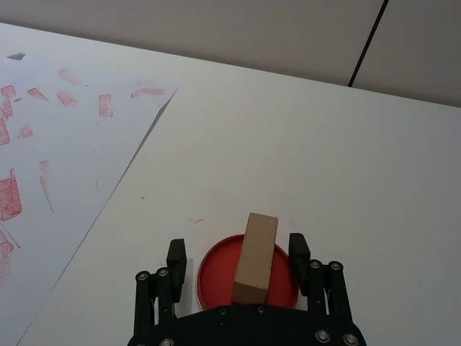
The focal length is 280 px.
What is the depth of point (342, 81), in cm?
37.8
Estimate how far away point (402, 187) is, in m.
0.260
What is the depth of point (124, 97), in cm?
30.5
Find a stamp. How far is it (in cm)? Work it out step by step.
Location: (256, 260)
Edge pixels: (239, 256), (271, 262)
Span in pixels = sqrt((271 - 239)**2 + (262 - 256)**2) = 33 px
True span ~ 1.9 cm
Distance = focal length * true span / span in pixels = 280 * 1.9 / 33 = 16.1 cm
